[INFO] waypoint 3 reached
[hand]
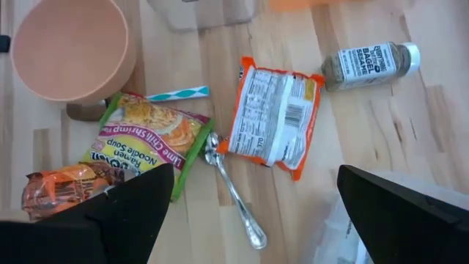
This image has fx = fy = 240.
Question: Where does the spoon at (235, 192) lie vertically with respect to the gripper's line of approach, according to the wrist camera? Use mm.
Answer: 130 mm down

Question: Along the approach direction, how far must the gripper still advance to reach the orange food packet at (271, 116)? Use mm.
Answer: roughly 194 mm

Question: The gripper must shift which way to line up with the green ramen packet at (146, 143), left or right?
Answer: left

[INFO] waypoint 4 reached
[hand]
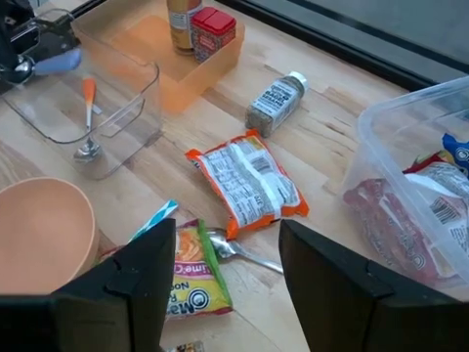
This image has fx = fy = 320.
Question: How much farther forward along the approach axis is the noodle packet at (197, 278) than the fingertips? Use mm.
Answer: roughly 184 mm

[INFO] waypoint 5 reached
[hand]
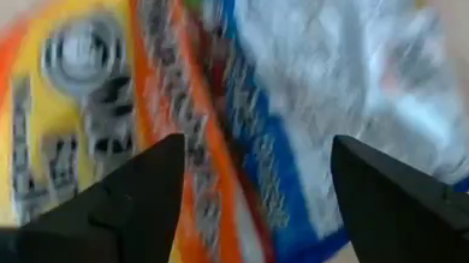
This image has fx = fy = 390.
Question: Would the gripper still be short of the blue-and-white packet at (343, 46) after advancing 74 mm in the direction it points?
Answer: no

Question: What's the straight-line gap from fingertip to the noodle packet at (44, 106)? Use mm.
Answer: roughly 61 mm

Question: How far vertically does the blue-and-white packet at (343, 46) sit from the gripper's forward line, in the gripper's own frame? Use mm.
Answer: 18 mm up

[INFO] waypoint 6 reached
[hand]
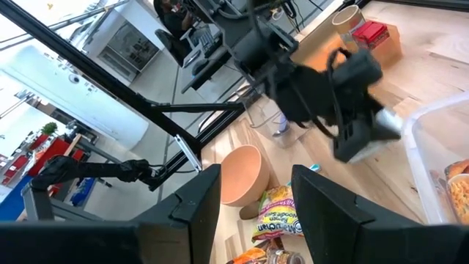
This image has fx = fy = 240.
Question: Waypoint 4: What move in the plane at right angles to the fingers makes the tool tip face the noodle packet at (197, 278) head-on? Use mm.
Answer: 13 mm to the left, then 165 mm down

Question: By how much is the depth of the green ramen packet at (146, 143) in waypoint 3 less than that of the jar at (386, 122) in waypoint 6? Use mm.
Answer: 61 mm

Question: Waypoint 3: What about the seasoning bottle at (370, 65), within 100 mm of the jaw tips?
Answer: no

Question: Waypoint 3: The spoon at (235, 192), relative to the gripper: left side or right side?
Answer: left

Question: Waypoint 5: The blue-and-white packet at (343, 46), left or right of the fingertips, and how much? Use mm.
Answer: 33 mm to the right

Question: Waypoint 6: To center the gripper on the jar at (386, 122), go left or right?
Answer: right

